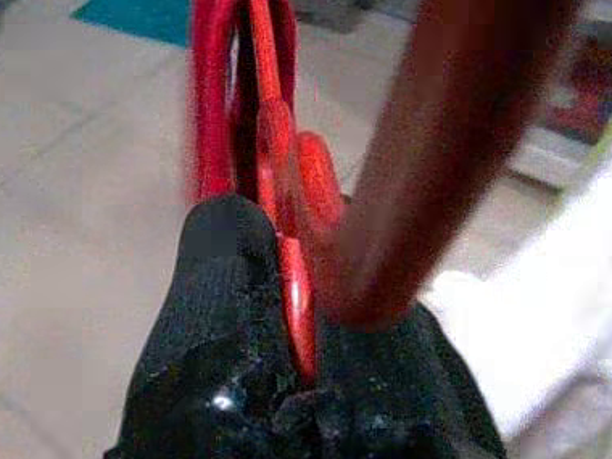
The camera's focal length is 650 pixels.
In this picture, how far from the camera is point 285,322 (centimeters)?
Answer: The depth is 6.8 cm.
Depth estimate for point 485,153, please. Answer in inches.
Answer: The camera is 2.4 in from point 485,153.
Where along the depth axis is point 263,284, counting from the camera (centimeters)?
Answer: About 7.0 cm from the camera.
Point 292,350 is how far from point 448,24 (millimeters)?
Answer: I'd say 34 mm.
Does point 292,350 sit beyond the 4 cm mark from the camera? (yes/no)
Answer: yes
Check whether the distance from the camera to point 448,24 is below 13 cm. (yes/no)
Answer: yes
